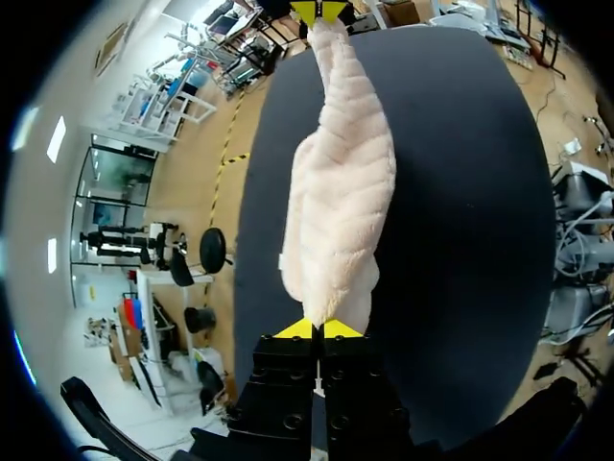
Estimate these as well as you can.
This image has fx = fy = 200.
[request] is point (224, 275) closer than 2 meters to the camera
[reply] yep
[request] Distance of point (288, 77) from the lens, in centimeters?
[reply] about 45.2 centimeters
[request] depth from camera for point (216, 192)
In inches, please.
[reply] about 67.8 inches
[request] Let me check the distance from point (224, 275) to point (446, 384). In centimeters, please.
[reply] about 165.2 centimeters
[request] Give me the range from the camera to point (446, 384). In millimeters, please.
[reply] about 220 millimeters
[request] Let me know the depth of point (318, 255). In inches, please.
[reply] about 4.1 inches
